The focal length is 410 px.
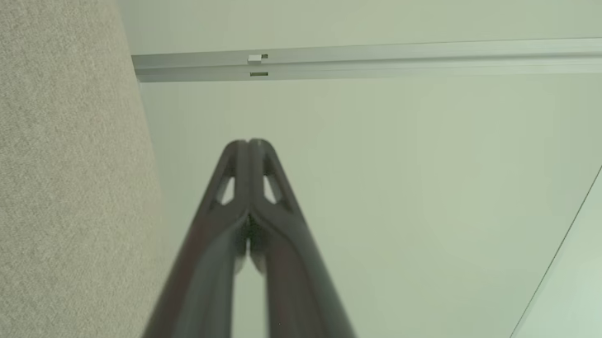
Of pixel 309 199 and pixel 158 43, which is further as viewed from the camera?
pixel 309 199

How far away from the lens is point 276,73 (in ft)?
2.50

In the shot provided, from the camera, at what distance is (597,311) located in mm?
1338

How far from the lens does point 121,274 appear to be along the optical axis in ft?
1.15

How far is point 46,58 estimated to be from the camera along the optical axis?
224 millimetres

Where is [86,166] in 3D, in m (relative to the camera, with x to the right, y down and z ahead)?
(-0.157, -0.001, 0.278)

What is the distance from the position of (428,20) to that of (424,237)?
0.57 metres

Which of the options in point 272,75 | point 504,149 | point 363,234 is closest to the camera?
point 272,75

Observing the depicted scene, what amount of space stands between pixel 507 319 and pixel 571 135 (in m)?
0.67

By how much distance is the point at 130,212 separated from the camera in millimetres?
370

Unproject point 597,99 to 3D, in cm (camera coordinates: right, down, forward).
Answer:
(57.0, -13.8, 85.3)

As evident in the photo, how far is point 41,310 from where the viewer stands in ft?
0.75

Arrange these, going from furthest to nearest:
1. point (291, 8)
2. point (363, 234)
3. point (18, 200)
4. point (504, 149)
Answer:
point (363, 234), point (504, 149), point (291, 8), point (18, 200)

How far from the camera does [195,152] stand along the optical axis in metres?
0.87

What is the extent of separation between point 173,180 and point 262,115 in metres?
0.28

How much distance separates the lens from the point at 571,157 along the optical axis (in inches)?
37.14

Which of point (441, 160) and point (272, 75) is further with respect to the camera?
point (441, 160)

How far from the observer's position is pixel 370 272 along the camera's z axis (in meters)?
1.16

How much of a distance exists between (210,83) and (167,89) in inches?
3.54

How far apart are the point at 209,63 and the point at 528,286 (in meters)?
1.06

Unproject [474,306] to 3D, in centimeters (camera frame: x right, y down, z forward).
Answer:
(49.0, 39.0, 127.9)

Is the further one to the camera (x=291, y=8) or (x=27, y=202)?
(x=291, y=8)

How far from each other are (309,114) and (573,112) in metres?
0.52
